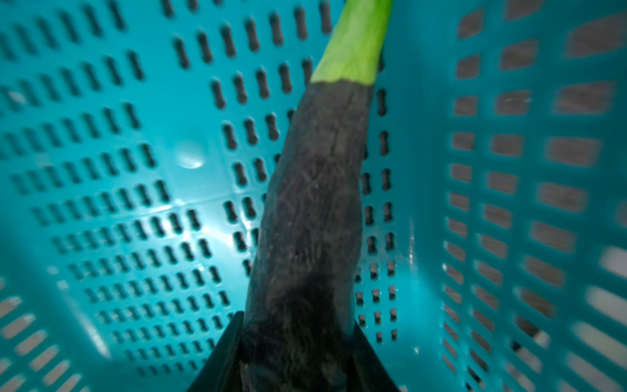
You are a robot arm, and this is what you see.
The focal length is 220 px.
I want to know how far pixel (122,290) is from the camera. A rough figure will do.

about 12cm

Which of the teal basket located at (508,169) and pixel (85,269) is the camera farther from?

pixel (85,269)

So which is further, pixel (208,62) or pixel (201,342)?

pixel (201,342)

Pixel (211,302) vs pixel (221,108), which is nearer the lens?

pixel (221,108)

